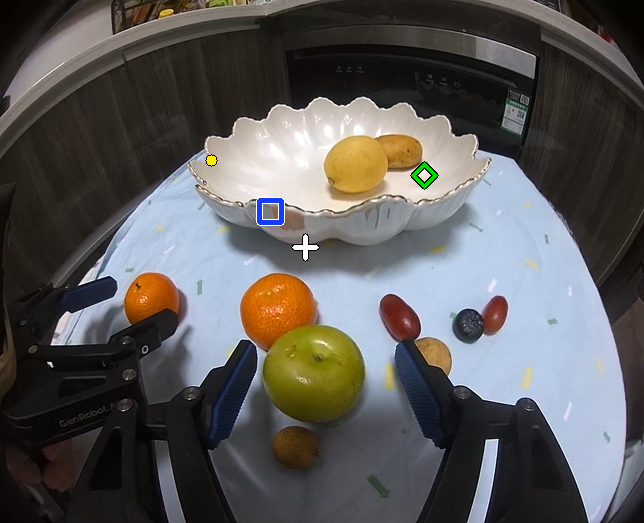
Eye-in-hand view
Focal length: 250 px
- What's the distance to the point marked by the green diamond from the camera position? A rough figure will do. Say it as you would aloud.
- two hundred forty-six millimetres
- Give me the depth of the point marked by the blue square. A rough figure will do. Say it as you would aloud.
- one hundred thirty millimetres
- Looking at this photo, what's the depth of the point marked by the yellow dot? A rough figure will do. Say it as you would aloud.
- two hundred fifteen millimetres
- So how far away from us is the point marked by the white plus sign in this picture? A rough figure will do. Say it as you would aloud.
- two hundred millimetres
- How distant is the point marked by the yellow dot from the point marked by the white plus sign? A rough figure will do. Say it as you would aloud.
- one hundred forty millimetres
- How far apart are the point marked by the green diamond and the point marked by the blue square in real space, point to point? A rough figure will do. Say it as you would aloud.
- one hundred ninety-eight millimetres
